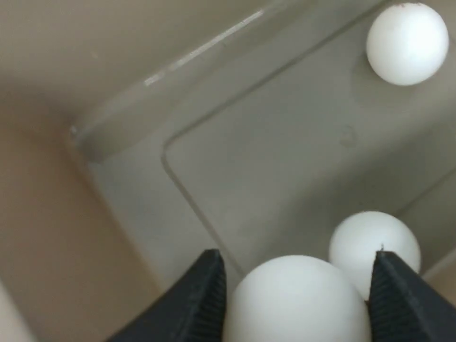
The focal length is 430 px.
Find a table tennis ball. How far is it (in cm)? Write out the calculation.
Location: (407, 43)
Opposite edges: (366, 44), (448, 44)
Apparent span = 448 - 366 = 82 px
True span ≈ 4.1 cm
Depth = focal length * true span / apparent span = 430 * 4.1 / 82 = 21.5 cm
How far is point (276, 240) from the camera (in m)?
0.213
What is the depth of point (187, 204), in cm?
21.2
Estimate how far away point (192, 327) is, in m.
0.082
